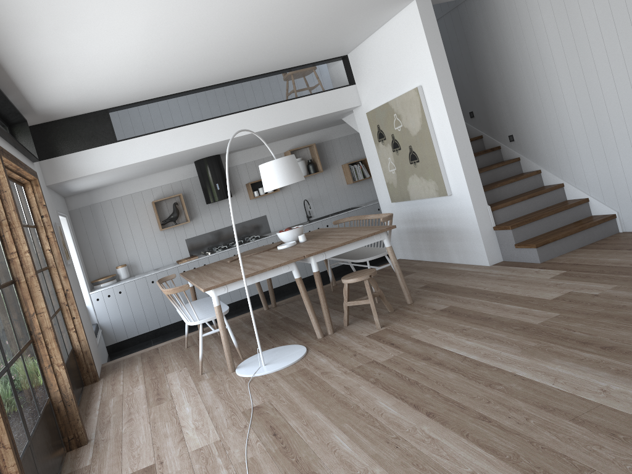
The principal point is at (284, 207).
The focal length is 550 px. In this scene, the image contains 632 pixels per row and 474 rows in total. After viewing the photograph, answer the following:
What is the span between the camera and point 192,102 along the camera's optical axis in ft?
22.0

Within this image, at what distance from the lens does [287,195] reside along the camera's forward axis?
8.91m

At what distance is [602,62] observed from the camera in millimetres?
5153

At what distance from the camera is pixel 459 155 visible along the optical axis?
5.61m

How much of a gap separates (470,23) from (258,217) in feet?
13.7

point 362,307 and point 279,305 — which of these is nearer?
point 362,307

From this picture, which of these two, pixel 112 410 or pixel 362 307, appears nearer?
pixel 112 410

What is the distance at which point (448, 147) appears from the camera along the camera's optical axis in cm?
574

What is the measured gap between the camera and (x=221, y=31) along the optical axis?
188 inches

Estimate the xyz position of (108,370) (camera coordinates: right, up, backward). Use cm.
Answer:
(-193, -178, -598)

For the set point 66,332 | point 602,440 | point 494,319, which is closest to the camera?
point 602,440

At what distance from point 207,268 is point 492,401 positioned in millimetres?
3828

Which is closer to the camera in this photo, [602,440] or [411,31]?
[602,440]

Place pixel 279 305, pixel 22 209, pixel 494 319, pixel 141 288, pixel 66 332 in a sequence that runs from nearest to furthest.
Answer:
pixel 494 319 < pixel 22 209 < pixel 66 332 < pixel 279 305 < pixel 141 288

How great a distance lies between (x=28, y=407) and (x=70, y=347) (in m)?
2.26

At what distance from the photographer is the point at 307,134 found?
9074mm

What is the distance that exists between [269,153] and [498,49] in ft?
12.6

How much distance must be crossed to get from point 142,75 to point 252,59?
1270mm

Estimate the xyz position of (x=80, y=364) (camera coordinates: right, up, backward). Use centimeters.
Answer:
(-208, -160, -557)

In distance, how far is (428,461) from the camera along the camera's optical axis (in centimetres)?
245

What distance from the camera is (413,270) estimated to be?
6489 millimetres

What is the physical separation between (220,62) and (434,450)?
442 centimetres

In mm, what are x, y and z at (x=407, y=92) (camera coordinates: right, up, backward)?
(1364, 1276, -6059)
